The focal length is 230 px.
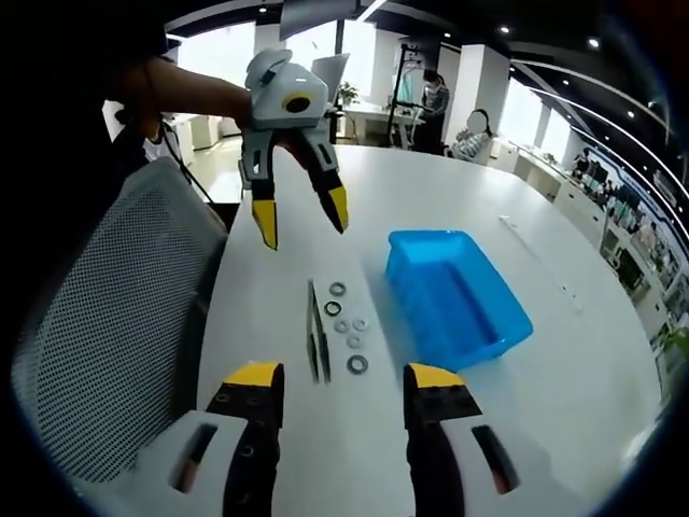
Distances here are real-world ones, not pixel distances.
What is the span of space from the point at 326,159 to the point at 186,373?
0.277 meters

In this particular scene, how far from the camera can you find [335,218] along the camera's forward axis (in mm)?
243

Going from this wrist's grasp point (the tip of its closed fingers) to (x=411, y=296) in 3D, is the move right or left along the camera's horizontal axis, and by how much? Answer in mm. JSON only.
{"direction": "right", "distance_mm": 62}

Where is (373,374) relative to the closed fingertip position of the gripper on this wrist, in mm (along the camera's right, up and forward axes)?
(21, -40, 65)

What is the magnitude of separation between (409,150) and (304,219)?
218.2 centimetres

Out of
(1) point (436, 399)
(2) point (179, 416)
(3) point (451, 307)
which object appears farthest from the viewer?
(3) point (451, 307)

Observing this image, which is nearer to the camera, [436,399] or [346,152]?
[436,399]

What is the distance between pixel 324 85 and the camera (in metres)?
0.164

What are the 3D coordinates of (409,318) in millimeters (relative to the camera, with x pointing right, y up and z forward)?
(67, -58, 229)

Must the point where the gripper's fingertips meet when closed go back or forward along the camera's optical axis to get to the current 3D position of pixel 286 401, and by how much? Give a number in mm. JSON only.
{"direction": "forward", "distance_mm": 38}

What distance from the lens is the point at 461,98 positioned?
2.982 metres

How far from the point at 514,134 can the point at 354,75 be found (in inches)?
135.99

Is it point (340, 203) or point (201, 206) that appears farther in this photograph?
point (201, 206)

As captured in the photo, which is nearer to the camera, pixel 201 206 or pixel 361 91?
pixel 201 206

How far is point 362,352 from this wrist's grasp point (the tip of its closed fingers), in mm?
84

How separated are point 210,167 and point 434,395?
321.7 centimetres

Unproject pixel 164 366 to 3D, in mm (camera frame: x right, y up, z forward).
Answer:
(-177, -101, 151)

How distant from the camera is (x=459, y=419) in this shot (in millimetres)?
55

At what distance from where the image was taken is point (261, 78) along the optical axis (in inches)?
5.90

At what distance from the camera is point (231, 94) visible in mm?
193

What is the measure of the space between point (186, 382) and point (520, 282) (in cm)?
48.3

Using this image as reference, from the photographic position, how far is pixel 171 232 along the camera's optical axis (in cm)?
21.4

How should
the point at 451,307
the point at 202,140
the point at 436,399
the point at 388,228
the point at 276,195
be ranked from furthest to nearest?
1. the point at 202,140
2. the point at 276,195
3. the point at 388,228
4. the point at 451,307
5. the point at 436,399

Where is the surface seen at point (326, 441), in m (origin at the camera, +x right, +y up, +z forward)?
(-0.016, -0.143, 0.142)

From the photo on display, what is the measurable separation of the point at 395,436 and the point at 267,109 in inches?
12.27

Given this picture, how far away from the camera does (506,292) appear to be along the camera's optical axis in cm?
21.1

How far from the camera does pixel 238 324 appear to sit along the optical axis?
0.692 ft
